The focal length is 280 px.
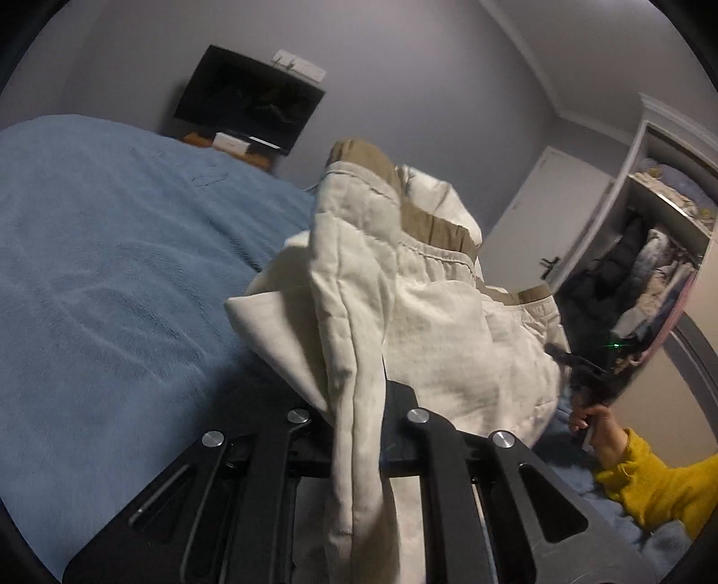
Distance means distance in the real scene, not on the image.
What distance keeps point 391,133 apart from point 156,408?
1.862 metres

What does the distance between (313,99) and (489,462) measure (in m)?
1.607

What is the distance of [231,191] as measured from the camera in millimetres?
520

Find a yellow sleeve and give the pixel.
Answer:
(660, 485)

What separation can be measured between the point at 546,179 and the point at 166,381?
289.0 centimetres

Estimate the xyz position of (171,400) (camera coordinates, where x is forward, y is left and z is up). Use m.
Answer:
(0.157, 0.138, -0.077)

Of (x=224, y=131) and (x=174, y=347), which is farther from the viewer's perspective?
(x=224, y=131)

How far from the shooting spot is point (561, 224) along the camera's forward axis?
181.6 cm

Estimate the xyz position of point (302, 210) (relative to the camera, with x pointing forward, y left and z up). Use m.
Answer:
(0.663, 0.144, 0.211)

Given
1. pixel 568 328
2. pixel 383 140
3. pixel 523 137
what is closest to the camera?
pixel 568 328

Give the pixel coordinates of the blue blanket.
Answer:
(112,270)

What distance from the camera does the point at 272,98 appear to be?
1113mm

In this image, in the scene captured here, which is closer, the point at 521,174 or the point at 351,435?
the point at 351,435

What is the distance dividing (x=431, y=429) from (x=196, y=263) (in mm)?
325

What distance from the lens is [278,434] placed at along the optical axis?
0.068 metres

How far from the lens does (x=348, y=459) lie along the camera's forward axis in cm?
6.7

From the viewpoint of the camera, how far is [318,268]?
3.66 inches

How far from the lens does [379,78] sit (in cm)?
133.4

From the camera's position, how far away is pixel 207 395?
185 mm
